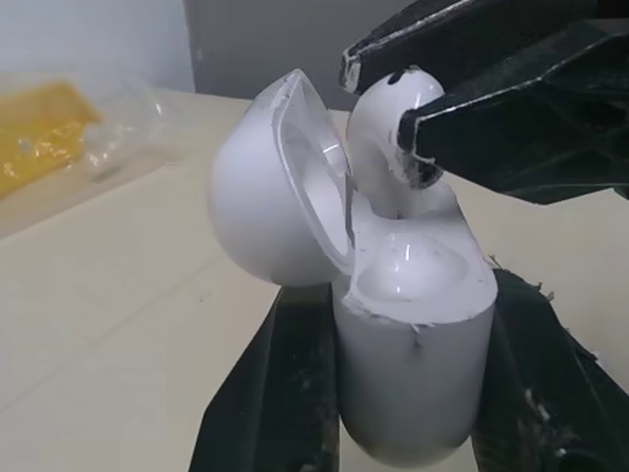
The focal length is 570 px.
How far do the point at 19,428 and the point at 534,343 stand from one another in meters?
0.247

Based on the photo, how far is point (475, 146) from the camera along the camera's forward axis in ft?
0.243

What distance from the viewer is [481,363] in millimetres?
67

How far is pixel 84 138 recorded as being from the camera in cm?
55.2

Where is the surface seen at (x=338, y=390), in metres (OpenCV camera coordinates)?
(0.003, 0.020, 0.072)

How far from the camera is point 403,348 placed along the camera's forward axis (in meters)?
0.064

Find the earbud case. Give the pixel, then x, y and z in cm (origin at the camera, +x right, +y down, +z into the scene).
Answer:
(412, 348), at (1.1, 1.3, 6.4)

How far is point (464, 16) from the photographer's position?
9.0 centimetres

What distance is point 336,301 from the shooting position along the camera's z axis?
0.069 metres

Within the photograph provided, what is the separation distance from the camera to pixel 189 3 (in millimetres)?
875

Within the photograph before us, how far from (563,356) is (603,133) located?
3.5 cm

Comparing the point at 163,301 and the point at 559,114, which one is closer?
the point at 559,114

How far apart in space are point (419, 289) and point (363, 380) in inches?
0.51

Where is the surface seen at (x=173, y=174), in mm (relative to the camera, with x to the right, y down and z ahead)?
(-124, -54, 508)

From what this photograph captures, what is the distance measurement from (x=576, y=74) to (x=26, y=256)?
392mm

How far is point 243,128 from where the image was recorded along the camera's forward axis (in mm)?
72

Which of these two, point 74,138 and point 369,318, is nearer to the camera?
point 369,318

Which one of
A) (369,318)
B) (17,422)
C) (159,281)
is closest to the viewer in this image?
(369,318)
